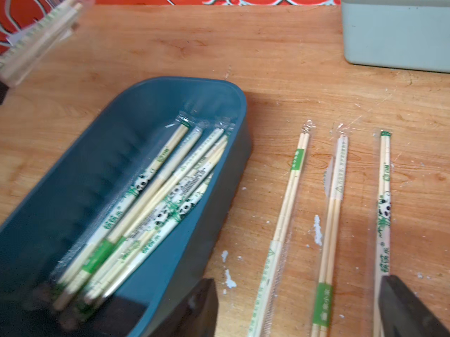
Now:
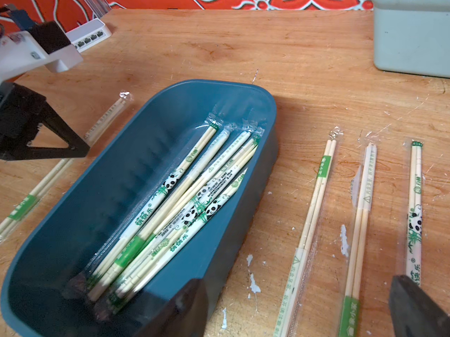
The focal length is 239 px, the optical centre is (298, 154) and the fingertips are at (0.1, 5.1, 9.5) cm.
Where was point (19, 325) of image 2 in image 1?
out of view
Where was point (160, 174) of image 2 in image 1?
[129, 176]
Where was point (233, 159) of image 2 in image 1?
[206, 157]
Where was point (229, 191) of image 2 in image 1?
[202, 189]
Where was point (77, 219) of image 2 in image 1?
[38, 227]
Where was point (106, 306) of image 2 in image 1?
[74, 314]
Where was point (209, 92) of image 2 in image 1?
[179, 90]
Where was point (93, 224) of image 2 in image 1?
[57, 231]
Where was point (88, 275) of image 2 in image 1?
[53, 284]
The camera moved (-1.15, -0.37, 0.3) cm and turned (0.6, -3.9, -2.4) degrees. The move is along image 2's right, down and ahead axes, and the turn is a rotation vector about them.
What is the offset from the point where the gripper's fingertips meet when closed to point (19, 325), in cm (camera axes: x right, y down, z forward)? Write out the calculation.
In image 1: out of view, so can't triangulate
Estimated depth ≈ 15.9 cm
Right of the camera ≈ -18.6 cm
Down from the camera ≈ 10.7 cm
From the fingertips = (right, down, depth) − fingertips = (-18.6, 10.7, 15.9) − (0.1, 5.1, 9.5) = (-18.7, 5.6, 6.4) cm
Between the fingers? no
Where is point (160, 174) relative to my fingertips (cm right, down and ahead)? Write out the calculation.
In image 1: (129, 176)
Lens distortion: small
Corrected for the turn = (129, 176) rotated by (-0.6, 3.9, 2.4) degrees = (151, 171)
Shift in x = 151 − 160 = -9 px, too small to triangulate
Estimated depth ≈ 29.2 cm
Right of the camera = (x − centre x) × depth / focal length = (160 − 298) × 29.2 / 239 = -16.9 cm
Down from the camera = (y − centre y) × depth / focal length = (174 − 154) × 29.2 / 239 = 2.4 cm
From the fingertips = (right, down, depth) − fingertips = (-16.9, 2.4, 29.2) − (0.1, 5.1, 9.5) = (-17.0, -2.7, 19.7) cm
Between the fingers? no
